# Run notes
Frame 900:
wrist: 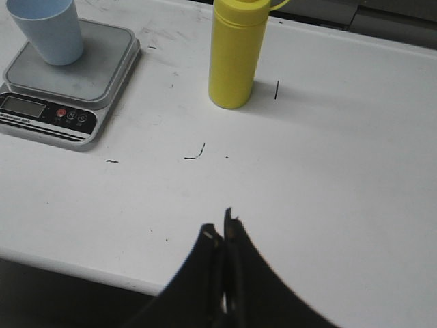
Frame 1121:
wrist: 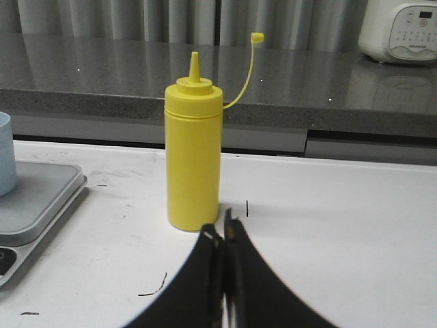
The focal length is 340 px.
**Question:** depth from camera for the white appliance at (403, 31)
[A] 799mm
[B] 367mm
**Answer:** A

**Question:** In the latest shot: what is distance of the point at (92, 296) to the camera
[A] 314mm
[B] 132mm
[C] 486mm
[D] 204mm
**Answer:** A

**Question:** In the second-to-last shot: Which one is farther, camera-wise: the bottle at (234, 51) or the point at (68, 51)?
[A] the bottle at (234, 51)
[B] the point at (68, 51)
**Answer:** B

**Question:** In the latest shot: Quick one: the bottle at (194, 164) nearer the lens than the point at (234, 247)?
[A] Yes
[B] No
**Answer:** B

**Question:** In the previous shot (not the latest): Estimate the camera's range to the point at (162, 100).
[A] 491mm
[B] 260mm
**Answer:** A

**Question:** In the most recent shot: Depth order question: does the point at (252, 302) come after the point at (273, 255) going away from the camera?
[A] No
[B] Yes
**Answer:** A

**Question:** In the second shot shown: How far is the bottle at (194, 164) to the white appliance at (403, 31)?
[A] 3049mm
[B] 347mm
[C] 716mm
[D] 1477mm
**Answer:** C

